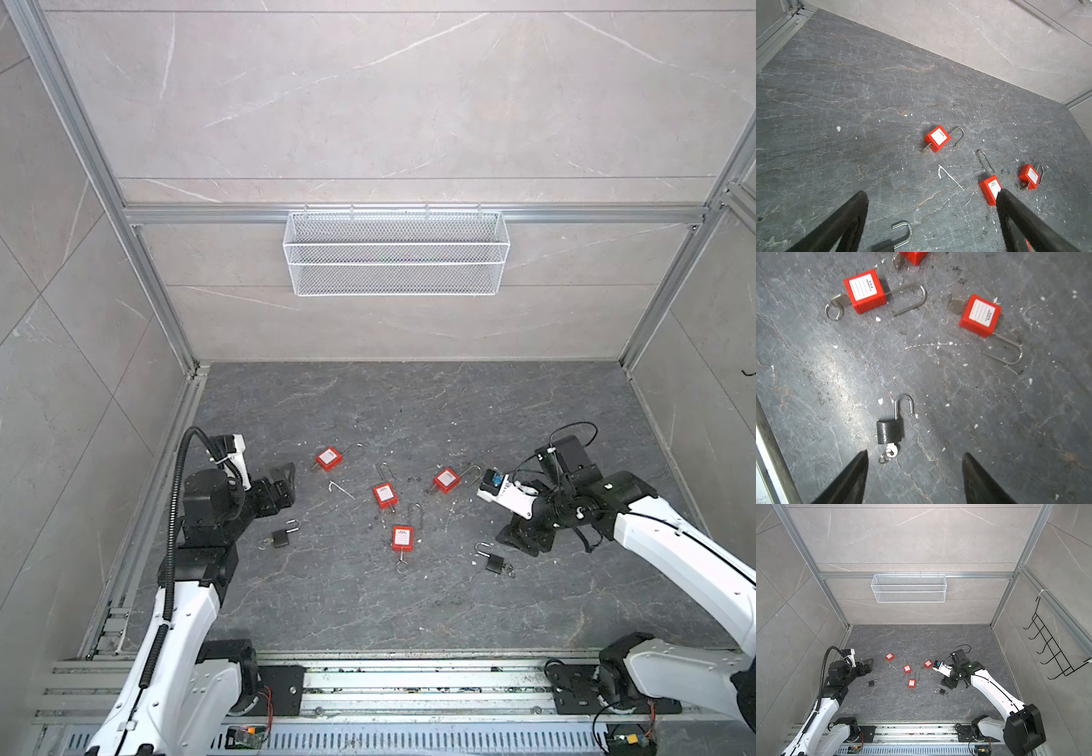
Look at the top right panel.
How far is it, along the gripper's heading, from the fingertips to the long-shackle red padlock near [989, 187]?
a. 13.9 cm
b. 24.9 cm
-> a
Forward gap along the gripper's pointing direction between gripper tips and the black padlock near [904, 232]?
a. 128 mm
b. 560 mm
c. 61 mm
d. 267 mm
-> c
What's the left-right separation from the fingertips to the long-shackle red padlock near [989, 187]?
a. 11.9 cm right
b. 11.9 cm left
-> a
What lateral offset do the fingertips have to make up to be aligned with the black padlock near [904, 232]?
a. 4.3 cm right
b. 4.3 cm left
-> b
